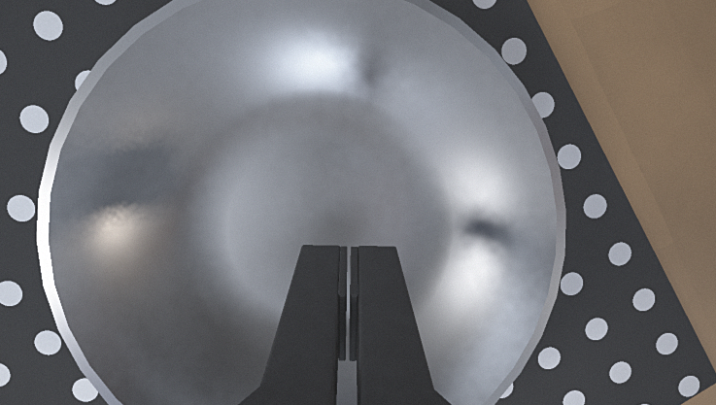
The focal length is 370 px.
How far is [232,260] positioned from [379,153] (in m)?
0.067

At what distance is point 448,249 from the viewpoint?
0.138 metres

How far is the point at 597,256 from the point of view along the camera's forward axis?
152 millimetres

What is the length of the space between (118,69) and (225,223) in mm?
58

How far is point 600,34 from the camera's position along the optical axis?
5.71 inches

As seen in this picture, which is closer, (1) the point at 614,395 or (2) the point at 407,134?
(2) the point at 407,134

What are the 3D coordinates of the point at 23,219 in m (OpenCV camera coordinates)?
(-0.121, 0.006, 0.131)

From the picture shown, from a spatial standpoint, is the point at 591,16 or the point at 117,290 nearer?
the point at 117,290

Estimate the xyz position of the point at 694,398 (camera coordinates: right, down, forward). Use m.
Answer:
(0.146, 0.086, 0.165)

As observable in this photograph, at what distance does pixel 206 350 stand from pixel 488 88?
0.422 ft

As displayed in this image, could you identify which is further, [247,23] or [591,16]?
[591,16]

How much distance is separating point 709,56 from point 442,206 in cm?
12.2

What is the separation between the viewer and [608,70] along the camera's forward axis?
0.147 m

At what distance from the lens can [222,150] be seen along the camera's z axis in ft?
0.427

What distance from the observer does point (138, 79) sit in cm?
10.7

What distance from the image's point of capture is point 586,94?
147 mm

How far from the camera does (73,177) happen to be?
105 mm
